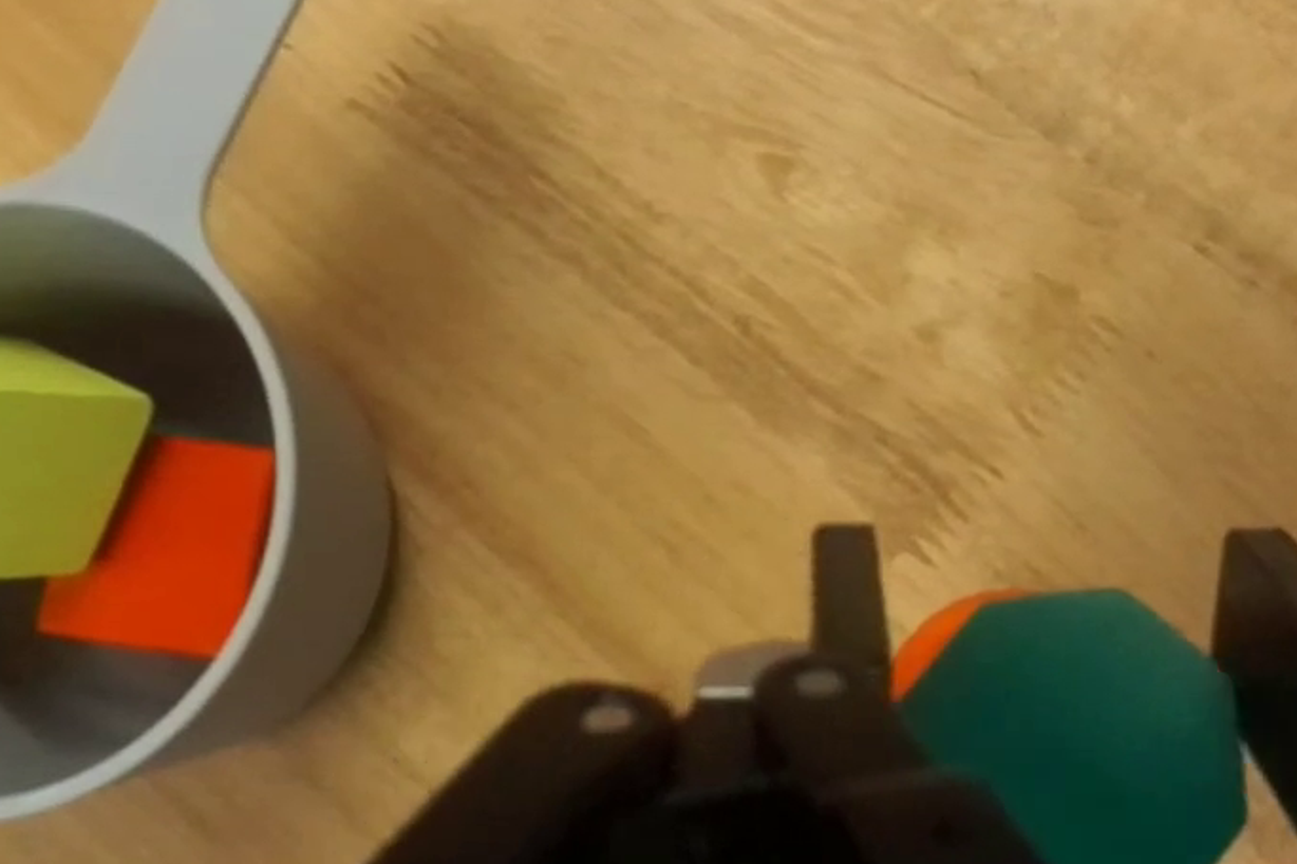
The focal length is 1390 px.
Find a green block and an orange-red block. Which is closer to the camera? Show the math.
Green block: pixel (1066, 707), depth: about 15.4 cm
Orange-red block: pixel (162, 589), depth: about 21.2 cm
Comparison: 15.4 < 21.2
Answer: green block
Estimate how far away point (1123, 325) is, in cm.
24.2
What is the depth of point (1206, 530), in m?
0.235
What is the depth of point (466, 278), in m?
0.251
